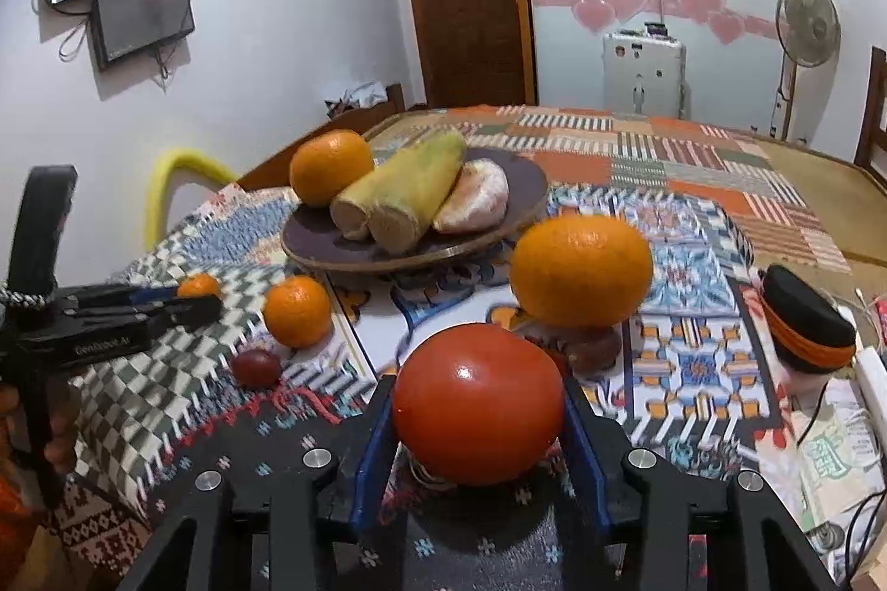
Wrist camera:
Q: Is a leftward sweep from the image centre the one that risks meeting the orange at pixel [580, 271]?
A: no
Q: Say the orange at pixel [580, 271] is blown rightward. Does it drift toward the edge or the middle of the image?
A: the edge
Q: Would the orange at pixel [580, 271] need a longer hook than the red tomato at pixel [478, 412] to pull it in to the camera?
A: yes
